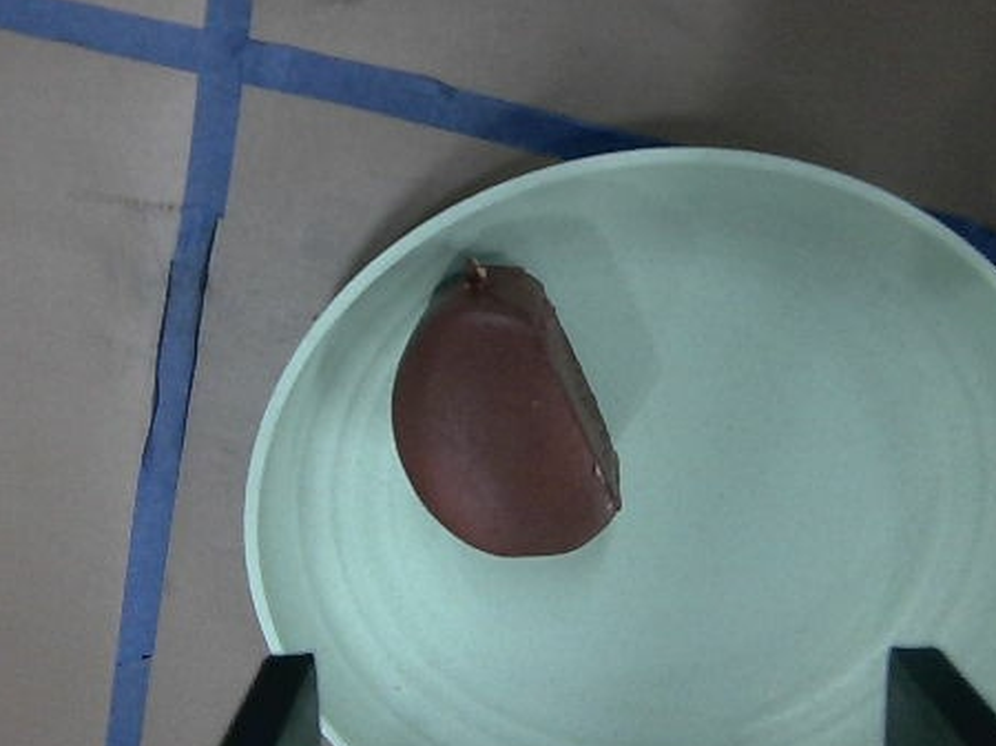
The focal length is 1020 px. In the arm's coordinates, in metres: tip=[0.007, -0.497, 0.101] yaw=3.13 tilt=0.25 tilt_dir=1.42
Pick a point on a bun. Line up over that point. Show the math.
Bun: pixel (501, 439)
Where the gripper would land: (584, 480)
Error right in the image ~ -0.017 m
Error up in the image ~ 0.010 m
Image right, in the arm's axes = (cos(yaw), sin(yaw)) = (cos(3.13), sin(3.13)) = (-1.000, 0.012)
Image up, in the arm's axes = (-sin(yaw), cos(yaw)) = (-0.012, -1.000)
Move = error right * image right + error up * image up = -0.017 * (-1.000, 0.012) + 0.010 * (-0.012, -1.000) = (0.017, -0.010) m
New position = tip + move = (0.007, -0.497) + (0.017, -0.010) = (0.024, -0.507) m
Length of the move = sqrt(0.017**2 + (-0.010)**2) = 0.01972 m
Lined up before moving (within 0.02 m)? 0.01972 < 0.02, so yes
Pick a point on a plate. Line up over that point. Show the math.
Plate: pixel (844, 443)
Where the gripper would land: (584, 480)
Error right in the image ~ 0.066 m
Error up in the image ~ -0.009 m (measured parallel to the ground, though from here the point appears above the landing spot)
Image right, in the arm's axes = (cos(yaw), sin(yaw)) = (cos(3.13), sin(3.13)) = (-1.000, 0.012)
Image up, in the arm's axes = (-sin(yaw), cos(yaw)) = (-0.012, -1.000)
Move = error right * image right + error up * image up = 0.066 * (-1.000, 0.012) + (-0.009) * (-0.012, -1.000) = (-0.066, 0.010) m
New position = tip + move = (0.007, -0.497) + (-0.066, 0.010) = (-0.059, -0.487) m
Length of the move = sqrt((-0.066)**2 + 0.010**2) = 0.067 m
Lined up before moving (within 0.02 m)? 0.067 >= 0.02, so no
